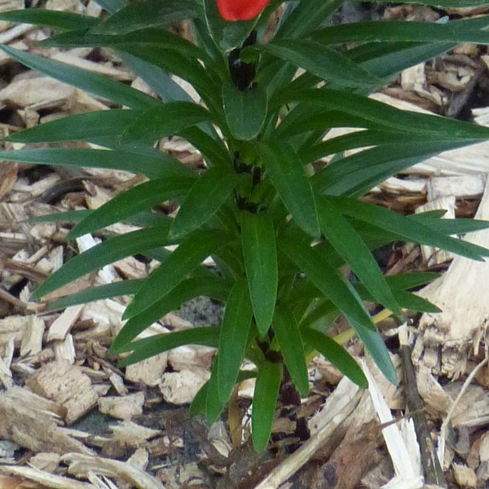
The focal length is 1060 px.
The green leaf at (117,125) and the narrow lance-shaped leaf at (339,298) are 113 millimeters apart.
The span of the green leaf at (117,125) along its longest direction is 80 millimeters.
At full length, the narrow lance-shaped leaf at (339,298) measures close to 77 millimeters.
